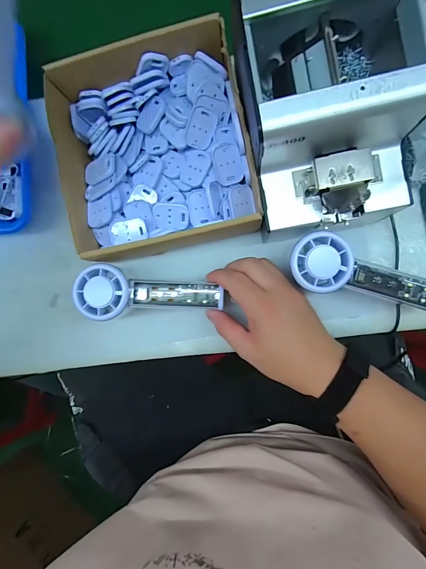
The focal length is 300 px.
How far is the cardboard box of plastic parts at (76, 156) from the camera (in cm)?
31.4
